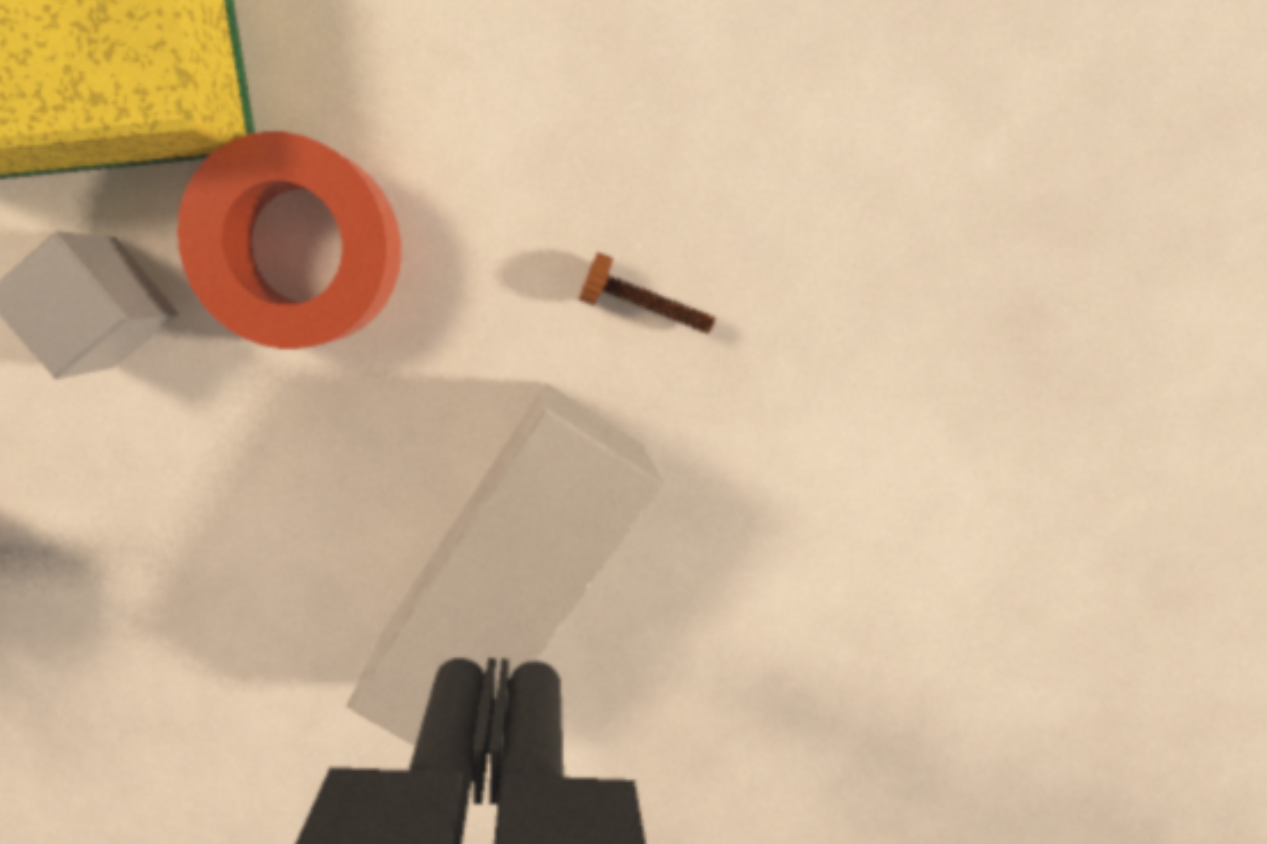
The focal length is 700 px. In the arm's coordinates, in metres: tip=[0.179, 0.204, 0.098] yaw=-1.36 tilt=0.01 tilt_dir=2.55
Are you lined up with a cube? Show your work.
Cube: at (79, 304)
Where the gripper would land: (505, 625)
Gap right in the picture ~ -0.114 m
Gap up in the picture ~ 0.078 m
Picture right, in the arm's axes = (cos(yaw), sin(yaw)) = (cos(-1.36), sin(-1.36)) = (0.209, -0.978)
Picture up, in the arm's axes = (-sin(yaw), cos(yaw)) = (0.978, 0.209)
Move = gap right * picture right + gap up * picture up = -0.114 * (0.209, -0.978) + 0.078 * (0.978, 0.209) = (0.052, 0.128) m
Goal = tip + move = (0.179, 0.204) + (0.052, 0.128) = (0.231, 0.332) m
Distance to move = sqrt(0.052**2 + 0.128**2) = 0.138 m
Lined up (within 0.02 m)? 0.138 >= 0.02, so no
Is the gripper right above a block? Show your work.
Block: at (511, 557)
Where the gripper would land: (505, 625)
Gap right in the picture ~ 0.001 m
Gap up in the picture ~ 0.019 m
Picture right, in the arm's axes = (cos(yaw), sin(yaw)) = (cos(-1.36), sin(-1.36)) = (0.209, -0.978)
Picture up, in the arm's axes = (-sin(yaw), cos(yaw)) = (0.978, 0.209)
Move = gap right * picture right + gap up * picture up = 0.001 * (0.209, -0.978) + 0.019 * (0.978, 0.209) = (0.019, 0.003) m
Goal = tip + move = (0.179, 0.204) + (0.019, 0.003) = (0.198, 0.207) m
Distance to move = sqrt(0.019**2 + 0.003**2) = 0.019 m
Lined up (within 0.02 m)? 0.019 < 0.02, so yes
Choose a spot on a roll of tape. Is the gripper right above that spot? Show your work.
Roll of tape: at (233, 219)
Where the gripper would land: (505, 625)
Gap right in the picture ~ -0.078 m
Gap up in the picture ~ 0.102 m
Picture right, in the arm's axes = (cos(yaw), sin(yaw)) = (cos(-1.36), sin(-1.36)) = (0.209, -0.978)
Picture up, in the arm's axes = (-sin(yaw), cos(yaw)) = (0.978, 0.209)
Move = gap right * picture right + gap up * picture up = -0.078 * (0.209, -0.978) + 0.102 * (0.978, 0.209) = (0.083, 0.098) m
Goal = tip + move = (0.179, 0.204) + (0.083, 0.098) = (0.262, 0.302) m
Distance to move = sqrt(0.083**2 + 0.098**2) = 0.128 m
Lined up (within 0.02 m)? 0.128 >= 0.02, so no
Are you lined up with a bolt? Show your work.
Bolt: at (640, 297)
Where the gripper would land: (505, 625)
Gap right in the picture ~ 0.033 m
Gap up in the picture ~ 0.084 m
Picture right, in the arm's axes = (cos(yaw), sin(yaw)) = (cos(-1.36), sin(-1.36)) = (0.209, -0.978)
Picture up, in the arm's axes = (-sin(yaw), cos(yaw)) = (0.978, 0.209)
Move = gap right * picture right + gap up * picture up = 0.033 * (0.209, -0.978) + 0.084 * (0.978, 0.209) = (0.089, -0.015) m
Goal = tip + move = (0.179, 0.204) + (0.089, -0.015) = (0.268, 0.189) m
Distance to move = sqrt(0.089**2 + (-0.015)**2) = 0.090 m
Lined up (within 0.02 m)? 0.090 >= 0.02, so no
